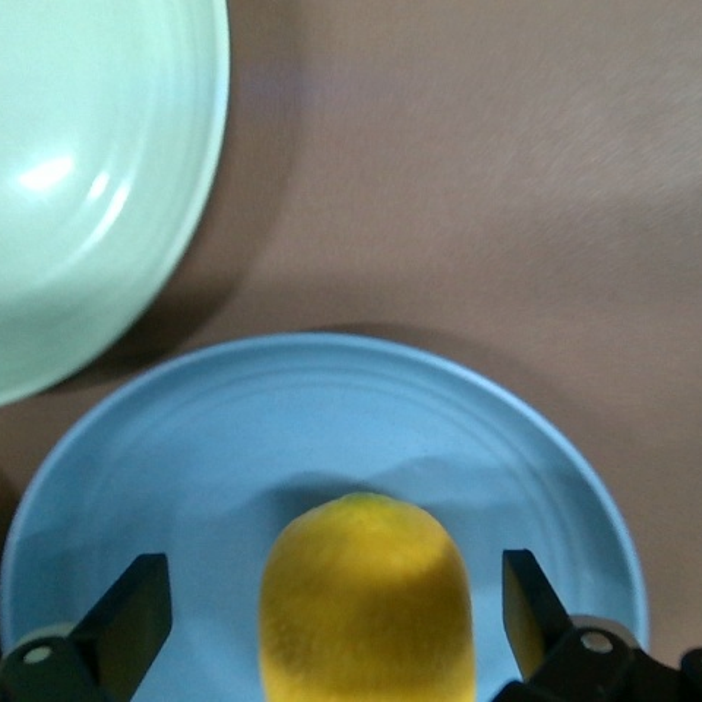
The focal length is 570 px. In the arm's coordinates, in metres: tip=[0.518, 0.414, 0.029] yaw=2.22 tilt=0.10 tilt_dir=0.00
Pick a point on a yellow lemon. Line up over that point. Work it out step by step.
Yellow lemon: pixel (366, 600)
Spot straight below the gripper: (337, 559)
Error right in the picture: about 0.011 m
Error up in the picture: about 0.004 m
Picture right, in the arm's axes = (cos(yaw), sin(yaw)) = (cos(2.22), sin(2.22)) = (-0.605, 0.797)
Picture up, in the arm's axes = (-sin(yaw), cos(yaw)) = (-0.797, -0.605)
Move = error right * picture right + error up * picture up = 0.011 * (-0.605, 0.797) + 0.004 * (-0.797, -0.605) = (-0.010, 0.006) m
Goal = tip + move = (0.518, 0.414) + (-0.010, 0.006) = (0.508, 0.420) m
Length of the move = sqrt((-0.010)^2 + 0.006^2) = 0.012 m
Lined up already (within 0.02 m)? 0.012 < 0.02, so yes
